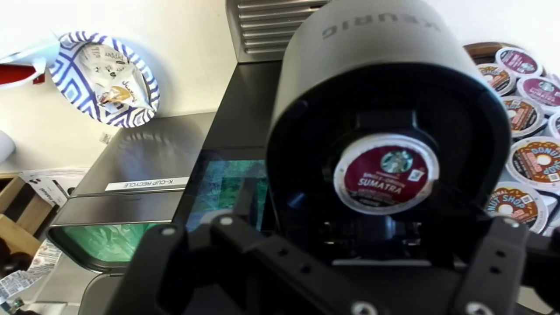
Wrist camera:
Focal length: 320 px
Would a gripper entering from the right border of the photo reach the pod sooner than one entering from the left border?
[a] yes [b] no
[a] yes
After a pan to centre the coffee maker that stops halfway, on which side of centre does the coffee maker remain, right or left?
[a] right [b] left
[a] right
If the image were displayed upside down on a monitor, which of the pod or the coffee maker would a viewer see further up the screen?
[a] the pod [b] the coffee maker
[a] the pod
